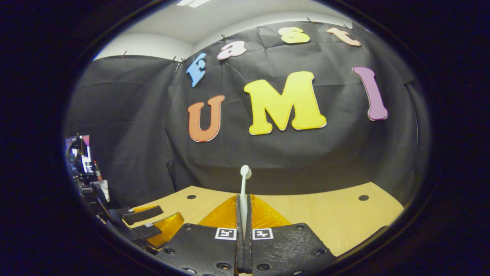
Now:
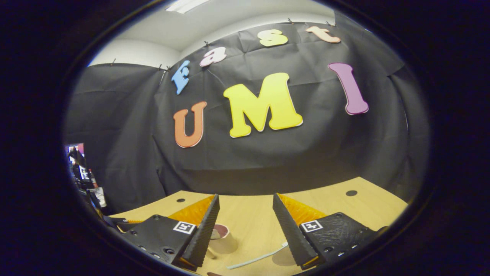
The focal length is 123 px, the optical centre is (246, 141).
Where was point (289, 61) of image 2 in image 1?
[312, 60]
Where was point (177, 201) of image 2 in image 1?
[187, 197]
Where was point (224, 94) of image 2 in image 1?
[244, 89]
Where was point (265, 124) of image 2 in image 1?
[288, 123]
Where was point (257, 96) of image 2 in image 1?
[280, 93]
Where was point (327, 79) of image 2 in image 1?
[351, 82]
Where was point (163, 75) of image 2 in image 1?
[177, 67]
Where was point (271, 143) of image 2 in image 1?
[292, 143]
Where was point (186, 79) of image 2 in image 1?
[202, 72]
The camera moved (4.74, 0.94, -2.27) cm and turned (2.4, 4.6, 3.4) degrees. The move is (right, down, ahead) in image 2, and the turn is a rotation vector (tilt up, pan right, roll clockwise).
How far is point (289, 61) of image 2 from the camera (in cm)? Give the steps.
Match in image 1: (312, 60)
Lens distortion: too large to triangulate
Depth ~ 48.5 cm
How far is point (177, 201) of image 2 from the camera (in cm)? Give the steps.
Match in image 1: (187, 197)
Lens distortion: too large to triangulate
Depth ~ 51.8 cm
